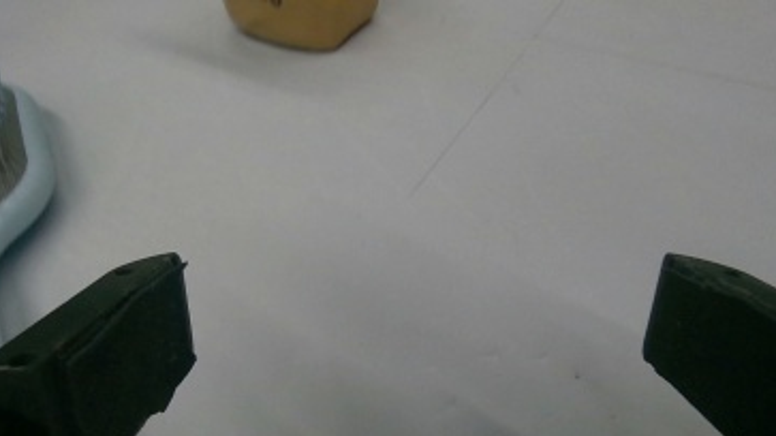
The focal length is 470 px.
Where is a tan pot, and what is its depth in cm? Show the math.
Position in the image: (300, 24)
Edges: (238, 24), (362, 24)
Apparent size = 362 - 238 = 124 px
Physical size ≈ 6.7 cm
Depth = focal length * physical size / apparent size = 470 * 6.7 / 124 = 25.4 cm
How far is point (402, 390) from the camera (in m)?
0.130
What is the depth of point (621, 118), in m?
0.198
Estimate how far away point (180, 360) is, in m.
0.084
